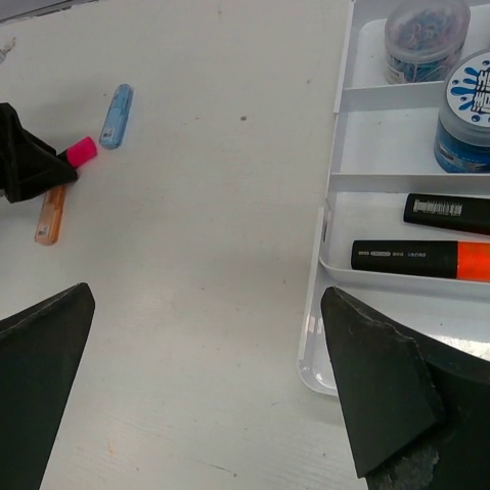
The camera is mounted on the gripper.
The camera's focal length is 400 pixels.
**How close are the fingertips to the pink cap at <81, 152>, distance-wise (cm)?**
It measures 38.8 centimeters.

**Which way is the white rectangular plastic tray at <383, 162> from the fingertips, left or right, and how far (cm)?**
For the white rectangular plastic tray: 14.1 centimeters right.

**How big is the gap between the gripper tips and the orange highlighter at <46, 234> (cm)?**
36.7 centimeters, roughly.

